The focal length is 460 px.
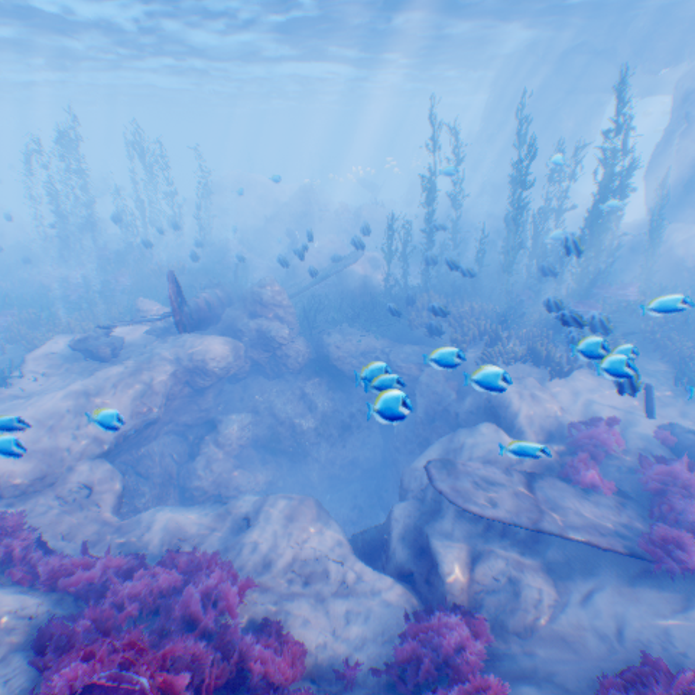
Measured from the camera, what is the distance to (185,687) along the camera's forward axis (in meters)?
4.76

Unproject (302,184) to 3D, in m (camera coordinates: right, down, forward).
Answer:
(-3.39, -12.19, 34.41)

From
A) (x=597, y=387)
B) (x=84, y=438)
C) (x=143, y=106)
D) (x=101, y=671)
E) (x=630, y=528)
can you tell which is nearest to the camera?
(x=101, y=671)

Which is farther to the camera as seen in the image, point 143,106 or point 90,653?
point 143,106

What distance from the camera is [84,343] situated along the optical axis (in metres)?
14.5

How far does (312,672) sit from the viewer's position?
654 centimetres

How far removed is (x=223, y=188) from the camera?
133 ft

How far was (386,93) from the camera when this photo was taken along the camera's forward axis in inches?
1988

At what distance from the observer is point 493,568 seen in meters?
8.13

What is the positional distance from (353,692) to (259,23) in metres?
27.5

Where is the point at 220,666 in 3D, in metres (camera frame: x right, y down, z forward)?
(-1.57, 3.92, 5.65)

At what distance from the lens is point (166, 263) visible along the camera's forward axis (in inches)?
981

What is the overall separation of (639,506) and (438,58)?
33.7m

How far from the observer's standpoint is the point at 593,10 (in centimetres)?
2288

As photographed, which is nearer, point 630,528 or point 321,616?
point 321,616

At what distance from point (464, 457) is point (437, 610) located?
14.1ft

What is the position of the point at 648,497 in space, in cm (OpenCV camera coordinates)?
(590, 295, 923)

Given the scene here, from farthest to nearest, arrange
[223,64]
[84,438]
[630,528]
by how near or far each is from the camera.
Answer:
[223,64] > [84,438] > [630,528]

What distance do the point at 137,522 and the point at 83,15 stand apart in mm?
23401

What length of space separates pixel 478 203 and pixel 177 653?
39733 millimetres

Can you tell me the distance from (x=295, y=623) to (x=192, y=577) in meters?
1.76

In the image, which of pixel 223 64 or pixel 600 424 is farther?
pixel 223 64

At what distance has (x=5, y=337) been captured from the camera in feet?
57.6
